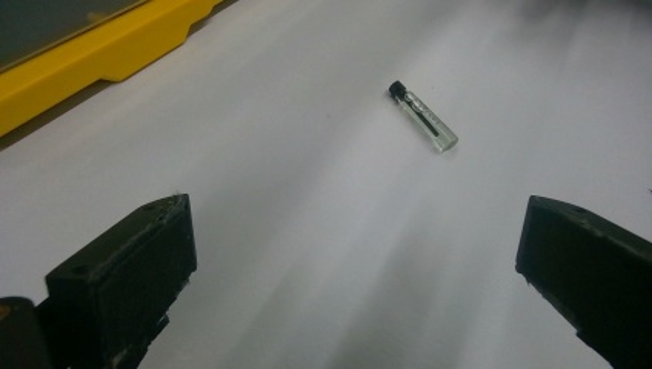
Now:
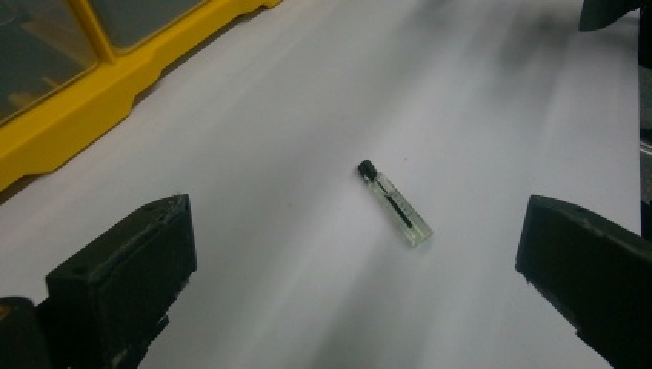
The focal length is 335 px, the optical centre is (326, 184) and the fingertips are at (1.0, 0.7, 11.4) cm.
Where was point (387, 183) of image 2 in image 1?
[416, 100]
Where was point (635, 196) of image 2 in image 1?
out of view
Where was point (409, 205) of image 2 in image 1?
[436, 116]
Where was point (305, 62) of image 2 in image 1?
[339, 8]
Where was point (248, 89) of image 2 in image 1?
[289, 28]
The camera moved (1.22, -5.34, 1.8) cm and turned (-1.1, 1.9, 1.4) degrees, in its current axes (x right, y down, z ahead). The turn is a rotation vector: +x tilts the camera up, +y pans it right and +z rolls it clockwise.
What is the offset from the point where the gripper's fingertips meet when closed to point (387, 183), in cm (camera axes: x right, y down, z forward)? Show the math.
Match in image 1: (416, 100)
Lens distortion: small
Corrected for the turn = (416, 100) rotated by (1.1, -1.9, -1.4) degrees = (402, 92)
Shift in y = 92 - 183 = -91 px
Pixels from centre = 92 - 184 = -92 px
Depth = (focal length * move down - pixels from centre * move ahead) / shift = (335 * (-5.34) - (-92) * 1.8) / (-91) = (-1788.9 - (-165.6)) / (-91) = -1623.3 / (-91) = 17.8 cm
Right of the camera = (x - centre x) * depth / focal length = (387 - 326) * 17.8 / 335 = 3.2 cm
Down from the camera = (y - centre y) * depth / focal length = (183 - 184) * 17.8 / 335 = -0.1 cm
From the fingertips = (right, down, depth) - fingertips = (3.2, -0.1, 17.8) - (1.0, 0.7, 11.4) = (2.2, -0.8, 6.4) cm
Between the fingers? no
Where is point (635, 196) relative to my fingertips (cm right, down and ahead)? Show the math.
Match in image 1: out of view, so can't triangulate
Depth by eye ~ 19.7 cm
Right of the camera ~ 18.4 cm
Down from the camera ~ 0.7 cm
From the fingertips = (right, down, depth) - fingertips = (18.4, 0.7, 19.7) - (1.0, 0.7, 11.4) = (17.4, 0.0, 8.3) cm
Between the fingers? no
